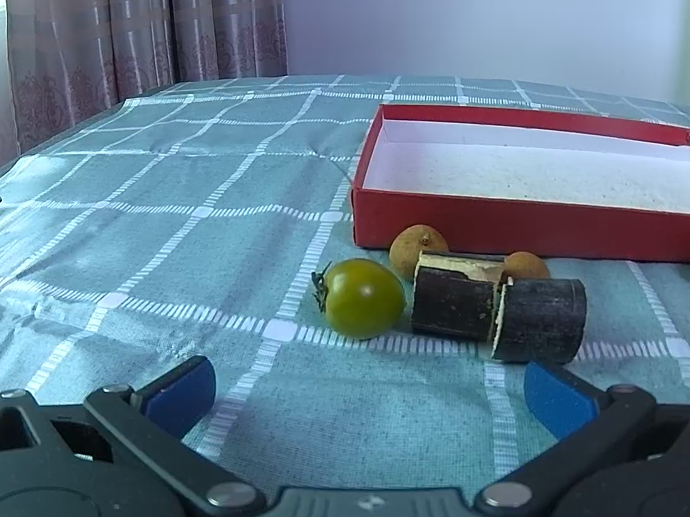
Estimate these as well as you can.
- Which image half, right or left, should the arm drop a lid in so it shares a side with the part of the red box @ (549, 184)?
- right
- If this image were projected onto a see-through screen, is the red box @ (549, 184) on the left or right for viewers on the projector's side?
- right
